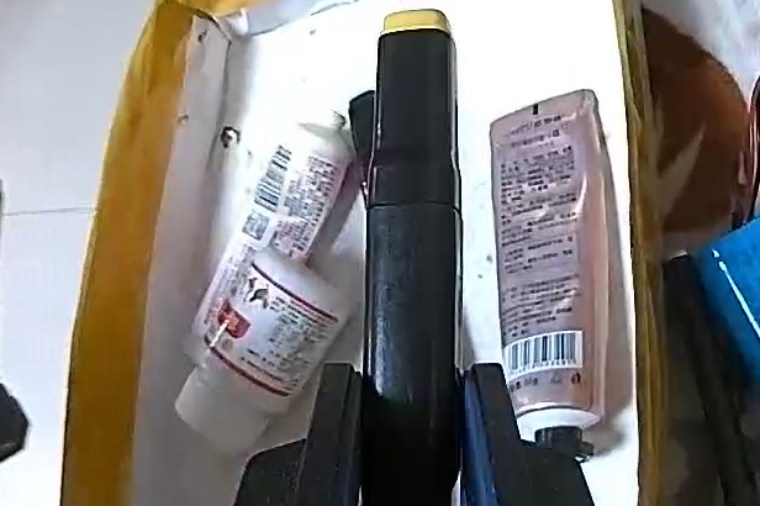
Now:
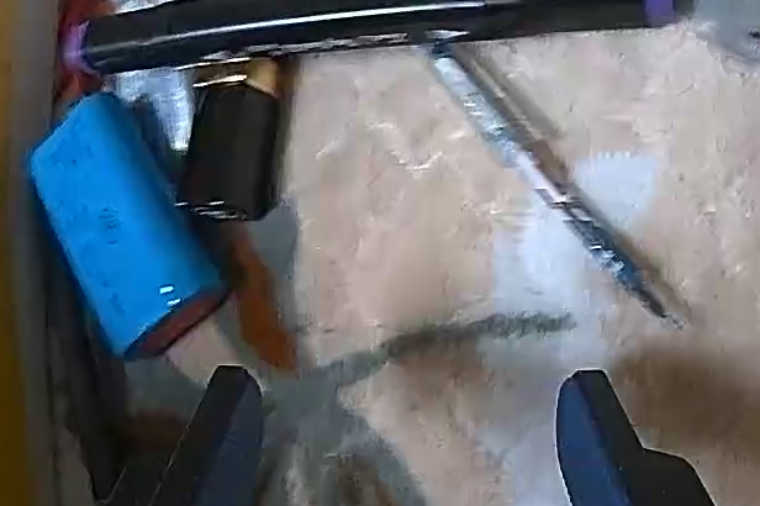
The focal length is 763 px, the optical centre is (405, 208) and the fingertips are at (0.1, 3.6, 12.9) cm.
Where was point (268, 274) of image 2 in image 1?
out of view
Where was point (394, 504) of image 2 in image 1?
out of view
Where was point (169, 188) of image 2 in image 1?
out of view
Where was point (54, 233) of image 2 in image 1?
[732, 337]
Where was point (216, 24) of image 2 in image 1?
out of view
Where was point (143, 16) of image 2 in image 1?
out of view
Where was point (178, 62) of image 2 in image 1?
out of view
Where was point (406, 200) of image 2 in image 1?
out of view
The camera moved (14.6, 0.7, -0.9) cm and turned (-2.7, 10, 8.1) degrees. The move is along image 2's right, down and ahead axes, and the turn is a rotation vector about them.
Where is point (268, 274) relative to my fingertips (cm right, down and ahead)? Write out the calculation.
Match in image 1: out of view, so can't triangulate
Depth ≈ 17.5 cm
Right of the camera = (x - centre x) × depth / focal length = (268 - 405) × 17.5 / 763 = -3.1 cm
Down from the camera = (y - centre y) × depth / focal length = (274 - 208) × 17.5 / 763 = 1.5 cm
From the fingertips = (right, down, depth) - fingertips = (-3.1, 1.5, 17.5) - (0.1, 3.6, 12.9) = (-3.2, -2.1, 4.6) cm
Between the fingers? no
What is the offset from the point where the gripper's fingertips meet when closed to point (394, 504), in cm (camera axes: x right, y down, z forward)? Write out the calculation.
Match in image 1: out of view, so can't triangulate
Depth ≈ 14.6 cm
Right of the camera ≈ -0.2 cm
Down from the camera ≈ 6.0 cm
From the fingertips = (right, down, depth) - fingertips = (-0.2, 6.0, 14.6) - (0.1, 3.6, 12.9) = (-0.3, 2.4, 1.7) cm
Between the fingers? no
